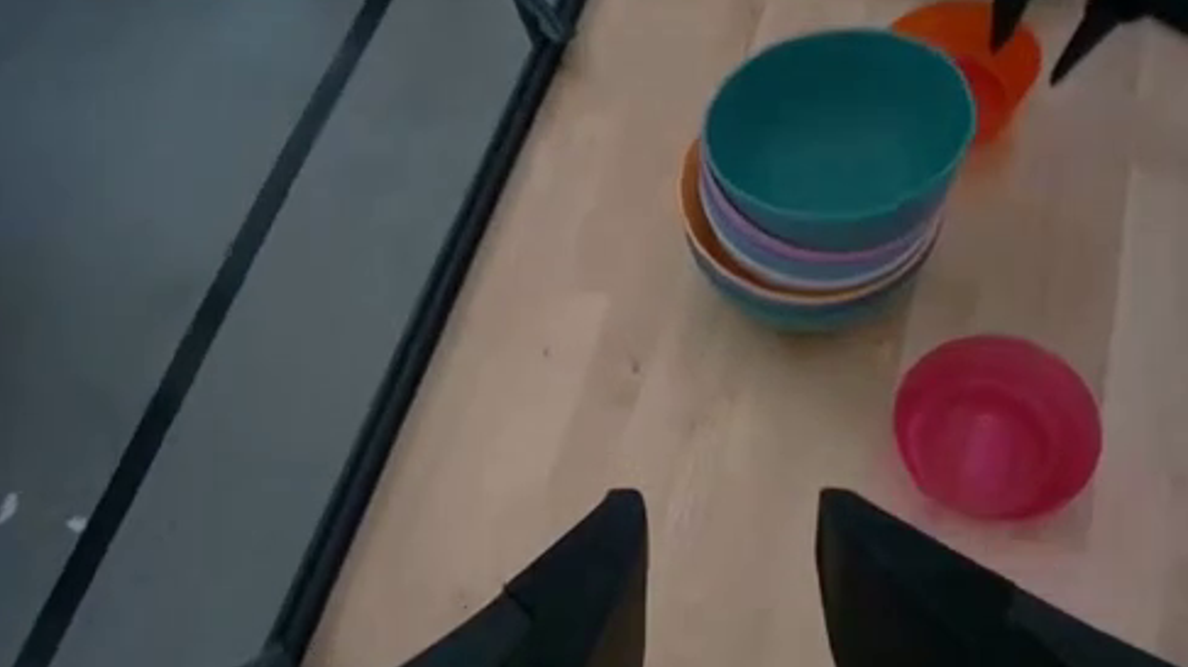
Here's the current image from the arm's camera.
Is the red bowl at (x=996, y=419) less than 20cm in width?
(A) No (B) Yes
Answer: (B) Yes
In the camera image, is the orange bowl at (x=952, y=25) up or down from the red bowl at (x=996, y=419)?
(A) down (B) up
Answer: (B) up
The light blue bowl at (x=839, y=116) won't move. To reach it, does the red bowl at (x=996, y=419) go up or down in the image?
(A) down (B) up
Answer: (B) up
